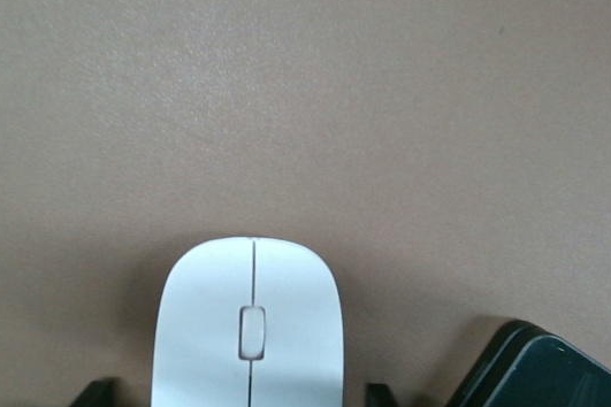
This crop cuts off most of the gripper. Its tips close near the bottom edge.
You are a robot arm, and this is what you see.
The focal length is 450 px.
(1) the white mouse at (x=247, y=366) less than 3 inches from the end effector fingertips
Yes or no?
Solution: Yes
